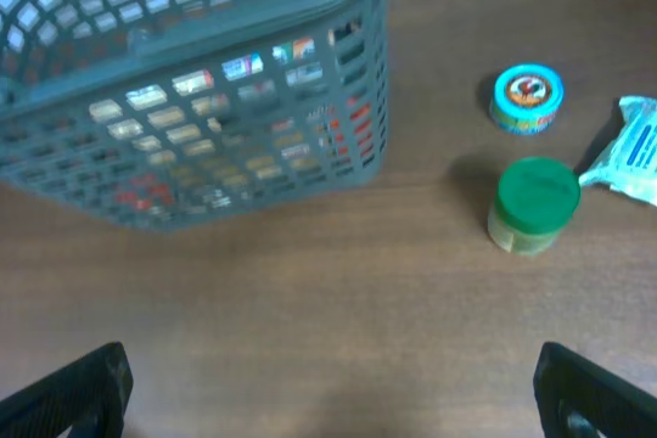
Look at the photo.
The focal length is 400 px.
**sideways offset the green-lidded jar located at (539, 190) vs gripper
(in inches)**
6.9 inches right

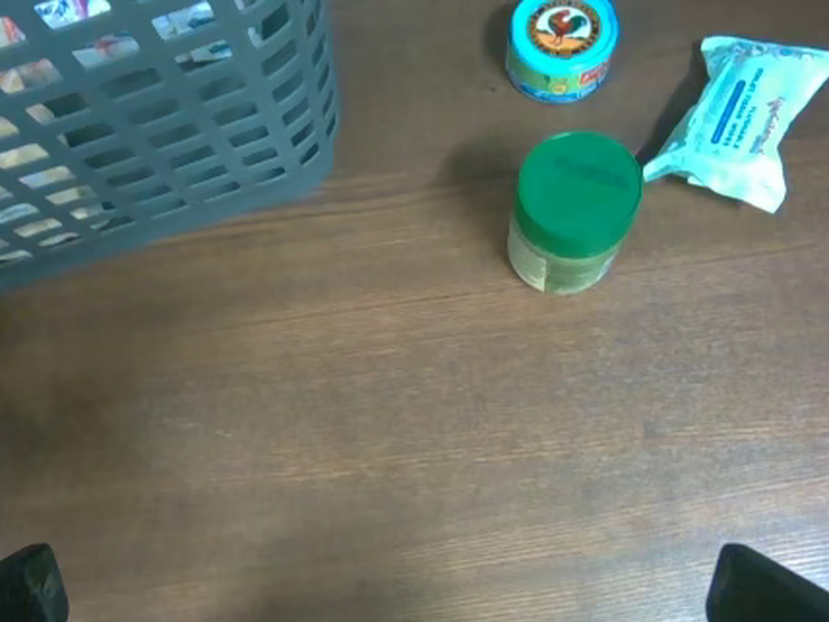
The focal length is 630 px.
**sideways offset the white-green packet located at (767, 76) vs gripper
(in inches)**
9.4 inches right

